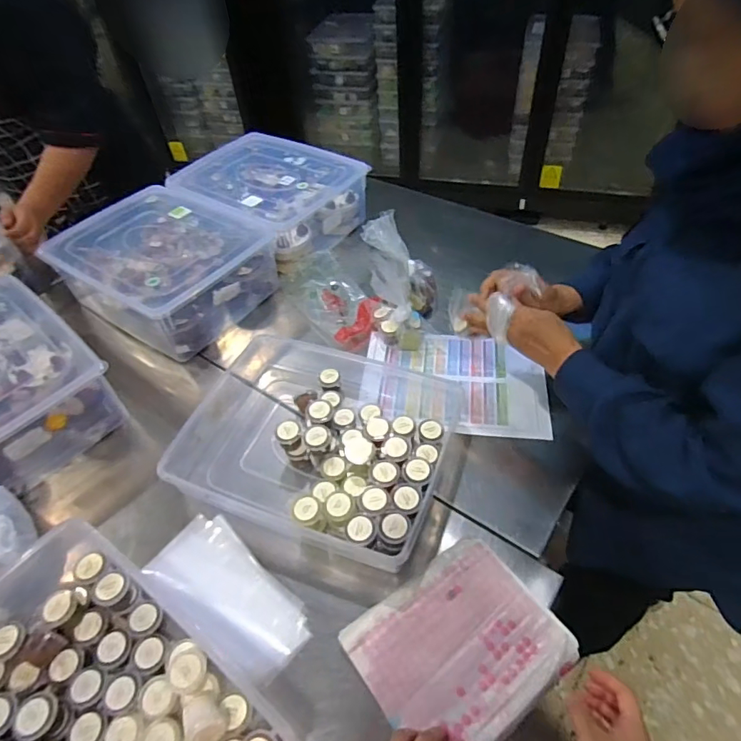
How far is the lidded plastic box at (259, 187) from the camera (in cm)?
110.1
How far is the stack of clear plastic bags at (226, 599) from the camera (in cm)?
60.6
